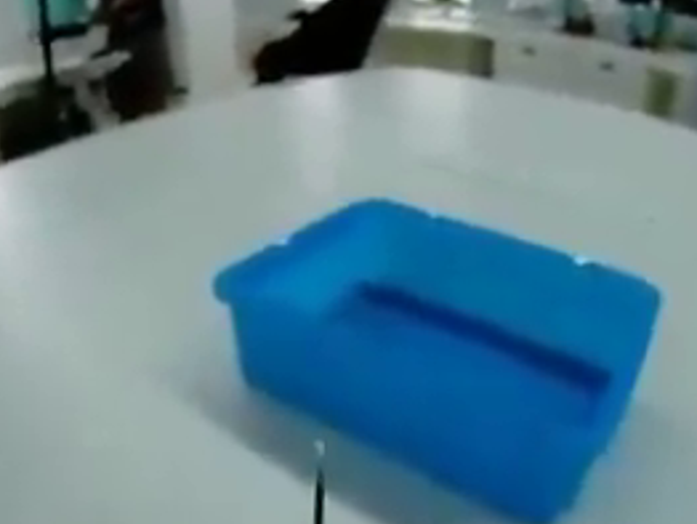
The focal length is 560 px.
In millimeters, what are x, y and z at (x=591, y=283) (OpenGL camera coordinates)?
(116, -8, -252)

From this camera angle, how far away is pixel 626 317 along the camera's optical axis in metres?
0.244

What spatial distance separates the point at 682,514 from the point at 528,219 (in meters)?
0.287

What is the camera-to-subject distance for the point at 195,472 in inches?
8.20

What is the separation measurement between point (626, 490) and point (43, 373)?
0.936 feet

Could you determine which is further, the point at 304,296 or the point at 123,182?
the point at 123,182

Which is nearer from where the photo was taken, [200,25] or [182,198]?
[182,198]

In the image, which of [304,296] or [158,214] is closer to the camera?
[304,296]

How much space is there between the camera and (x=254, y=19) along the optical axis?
3933 mm

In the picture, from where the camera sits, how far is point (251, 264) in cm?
25.1

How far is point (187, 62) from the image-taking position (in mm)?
4127

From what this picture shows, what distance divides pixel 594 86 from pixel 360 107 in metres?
2.059

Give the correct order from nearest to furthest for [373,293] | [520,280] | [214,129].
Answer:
1. [520,280]
2. [373,293]
3. [214,129]

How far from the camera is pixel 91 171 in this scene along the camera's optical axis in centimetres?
56.8

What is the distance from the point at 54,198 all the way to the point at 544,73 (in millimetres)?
2517

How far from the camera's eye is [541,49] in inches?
98.25

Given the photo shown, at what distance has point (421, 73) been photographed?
43.15 inches

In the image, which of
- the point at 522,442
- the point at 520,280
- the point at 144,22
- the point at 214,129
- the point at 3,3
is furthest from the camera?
the point at 3,3

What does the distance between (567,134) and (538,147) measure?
10.1 cm

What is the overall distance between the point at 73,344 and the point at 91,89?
223.1 cm

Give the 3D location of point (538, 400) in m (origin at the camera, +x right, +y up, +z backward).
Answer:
(0.088, -0.062, -0.244)

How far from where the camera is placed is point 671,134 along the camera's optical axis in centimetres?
76.5

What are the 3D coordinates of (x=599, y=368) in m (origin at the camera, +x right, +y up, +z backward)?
(0.125, -0.050, -0.257)
